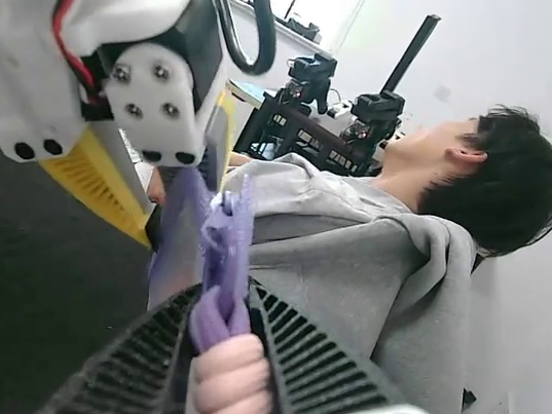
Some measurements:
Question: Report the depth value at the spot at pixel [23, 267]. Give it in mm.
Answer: Approximately 393mm.

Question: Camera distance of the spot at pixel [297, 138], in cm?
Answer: Approximately 125.1cm.

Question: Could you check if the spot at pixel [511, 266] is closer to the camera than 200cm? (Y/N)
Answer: Y.

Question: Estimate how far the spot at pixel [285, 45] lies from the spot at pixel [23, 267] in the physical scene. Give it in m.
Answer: Approximately 1.822m.

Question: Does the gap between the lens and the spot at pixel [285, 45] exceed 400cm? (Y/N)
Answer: N.

